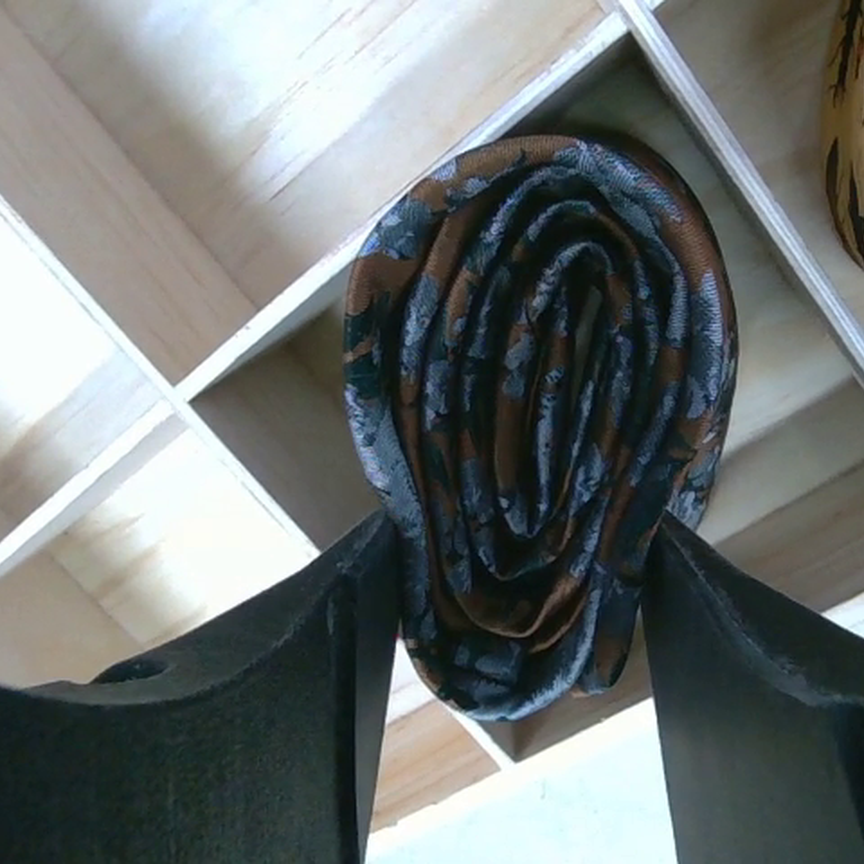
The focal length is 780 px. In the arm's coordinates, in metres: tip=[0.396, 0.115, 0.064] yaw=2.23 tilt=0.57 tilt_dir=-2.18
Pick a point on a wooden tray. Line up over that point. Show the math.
Wooden tray: pixel (78, 184)
Spot straight below the gripper: (520, 524)
Gap right in the picture: about -0.098 m
Gap up in the picture: about 0.061 m
Picture right, in the arm's axes = (cos(yaw), sin(yaw)) = (cos(2.23), sin(2.23)) = (-0.612, 0.790)
Picture up, in the arm's axes = (-sin(yaw), cos(yaw)) = (-0.790, -0.612)
Move = gap right * picture right + gap up * picture up = -0.098 * (-0.612, 0.790) + 0.061 * (-0.790, -0.612) = (0.012, -0.115) m
Goal = tip + move = (0.396, 0.115) + (0.012, -0.115) = (0.408, 0.000) m
Length of the move = sqrt(0.012^2 + (-0.115)^2) = 0.116 m
Lined up before the move (within 0.02 m)? 0.116 >= 0.02, so no
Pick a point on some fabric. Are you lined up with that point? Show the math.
Fabric: pixel (544, 323)
Spot straight below the gripper: (520, 524)
Gap right in the picture: about 0.006 m
Gap up in the picture: about 0.040 m
Picture right, in the arm's axes = (cos(yaw), sin(yaw)) = (cos(2.23), sin(2.23)) = (-0.612, 0.790)
Picture up, in the arm's axes = (-sin(yaw), cos(yaw)) = (-0.790, -0.612)
Move = gap right * picture right + gap up * picture up = 0.006 * (-0.612, 0.790) + 0.040 * (-0.790, -0.612) = (-0.035, -0.020) m
Goal = tip + move = (0.396, 0.115) + (-0.035, -0.020) = (0.361, 0.095) m
Length of the move = sqrt((-0.035)^2 + (-0.020)^2) = 0.040 m
Lined up (within 0.02 m)? 0.040 >= 0.02, so no
